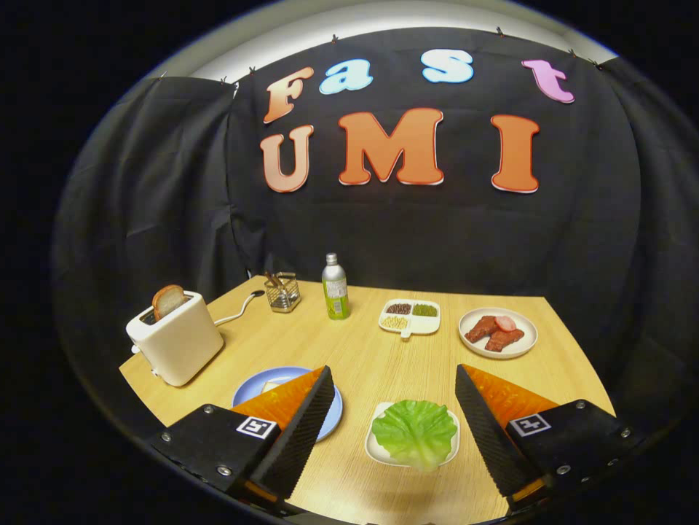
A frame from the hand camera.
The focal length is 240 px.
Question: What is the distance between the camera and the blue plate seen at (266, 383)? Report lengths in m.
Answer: It's 0.391 m away.

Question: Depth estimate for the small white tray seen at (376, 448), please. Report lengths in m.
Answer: 0.247 m or so.

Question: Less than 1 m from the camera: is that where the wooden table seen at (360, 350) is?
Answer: yes

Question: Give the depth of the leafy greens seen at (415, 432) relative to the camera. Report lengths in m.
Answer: I'd say 0.249 m.

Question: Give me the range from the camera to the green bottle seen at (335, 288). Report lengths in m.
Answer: The green bottle seen at (335, 288) sits about 0.618 m away.

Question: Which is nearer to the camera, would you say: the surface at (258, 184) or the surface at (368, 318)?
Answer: That's the surface at (368, 318).

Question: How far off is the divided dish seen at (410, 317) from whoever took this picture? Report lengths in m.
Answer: 0.602 m from the camera.

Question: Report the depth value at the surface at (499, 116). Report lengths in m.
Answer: Looks like 0.505 m.

